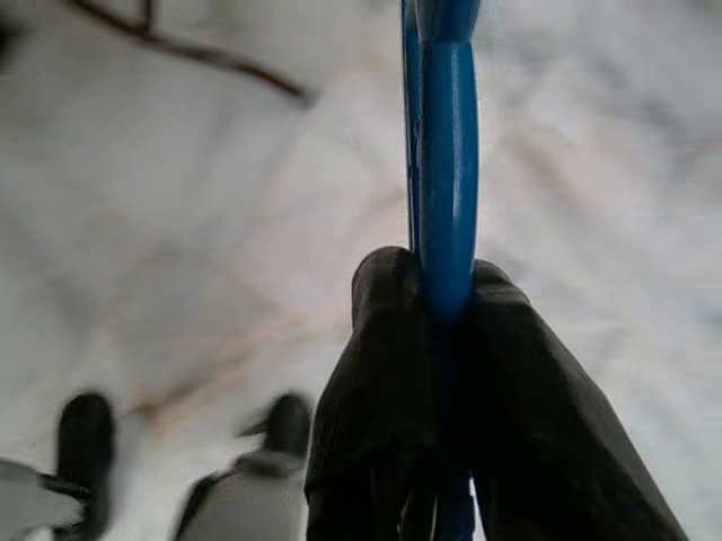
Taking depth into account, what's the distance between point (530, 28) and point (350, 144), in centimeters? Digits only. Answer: 37.1
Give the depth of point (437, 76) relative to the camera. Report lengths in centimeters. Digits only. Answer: 6.9
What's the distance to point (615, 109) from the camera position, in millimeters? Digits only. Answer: 762
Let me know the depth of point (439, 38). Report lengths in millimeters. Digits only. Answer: 68
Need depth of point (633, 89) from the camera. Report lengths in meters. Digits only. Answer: 0.769
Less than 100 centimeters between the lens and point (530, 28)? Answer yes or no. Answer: Yes.
